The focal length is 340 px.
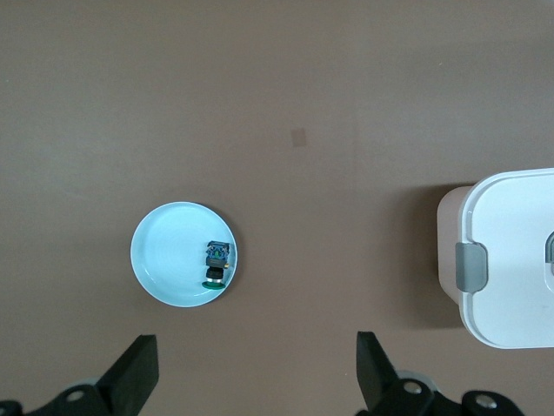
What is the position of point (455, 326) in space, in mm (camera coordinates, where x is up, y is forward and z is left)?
(-213, 594, -320)

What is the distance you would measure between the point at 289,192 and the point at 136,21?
1.261 feet

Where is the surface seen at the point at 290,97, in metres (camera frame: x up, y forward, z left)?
(0.187, 0.568, -0.022)

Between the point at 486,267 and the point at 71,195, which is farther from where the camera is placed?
the point at 71,195

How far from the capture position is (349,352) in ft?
1.987

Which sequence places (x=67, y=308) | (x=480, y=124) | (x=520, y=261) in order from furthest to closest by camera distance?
(x=67, y=308), (x=480, y=124), (x=520, y=261)

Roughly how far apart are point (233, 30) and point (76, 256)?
0.481 meters

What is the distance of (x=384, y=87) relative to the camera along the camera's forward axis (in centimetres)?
56.2

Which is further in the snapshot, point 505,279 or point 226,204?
point 226,204

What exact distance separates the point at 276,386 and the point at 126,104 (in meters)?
0.571

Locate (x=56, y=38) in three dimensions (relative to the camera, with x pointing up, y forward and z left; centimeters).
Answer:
(28.7, 57.3, 37.4)

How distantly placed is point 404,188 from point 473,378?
371 millimetres

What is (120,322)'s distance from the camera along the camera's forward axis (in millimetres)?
615

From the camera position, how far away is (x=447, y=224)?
49.4cm

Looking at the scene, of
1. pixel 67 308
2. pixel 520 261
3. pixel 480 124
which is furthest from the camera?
pixel 67 308

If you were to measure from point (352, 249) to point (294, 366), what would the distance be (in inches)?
9.51

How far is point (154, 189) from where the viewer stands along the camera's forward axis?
591 mm

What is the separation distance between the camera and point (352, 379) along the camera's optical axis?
24.01 inches

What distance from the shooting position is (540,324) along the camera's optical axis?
1.428 ft

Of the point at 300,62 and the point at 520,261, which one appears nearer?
the point at 520,261

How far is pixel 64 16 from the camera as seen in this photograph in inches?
22.42

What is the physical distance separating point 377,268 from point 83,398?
54.5 cm

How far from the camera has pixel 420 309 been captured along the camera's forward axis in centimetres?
59.4
